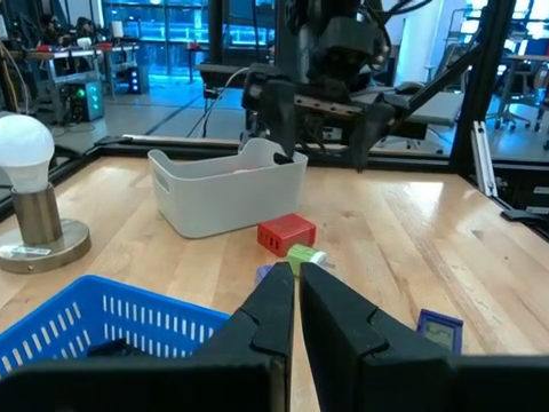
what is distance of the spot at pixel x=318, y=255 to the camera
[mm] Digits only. 417
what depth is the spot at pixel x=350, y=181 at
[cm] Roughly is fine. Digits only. 76
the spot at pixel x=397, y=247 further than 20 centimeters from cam yes
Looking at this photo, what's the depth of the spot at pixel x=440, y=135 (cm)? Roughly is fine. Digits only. 112
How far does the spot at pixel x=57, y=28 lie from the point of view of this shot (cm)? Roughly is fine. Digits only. 381
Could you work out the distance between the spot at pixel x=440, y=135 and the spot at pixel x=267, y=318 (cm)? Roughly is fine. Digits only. 118
